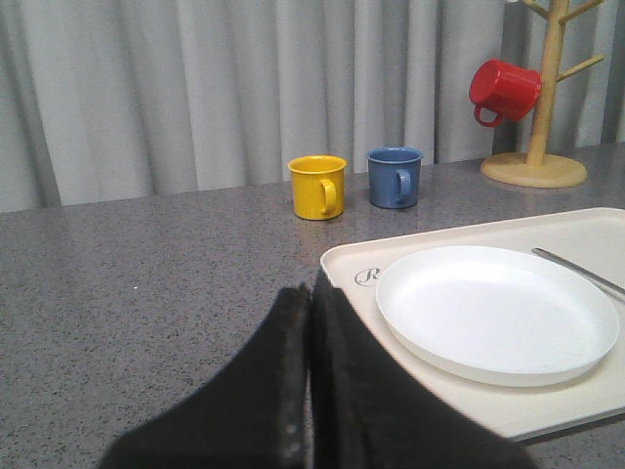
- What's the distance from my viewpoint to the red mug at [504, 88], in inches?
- 26.8 in
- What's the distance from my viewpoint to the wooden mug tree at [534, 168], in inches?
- 29.8 in
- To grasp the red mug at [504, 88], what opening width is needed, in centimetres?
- 9.4 cm
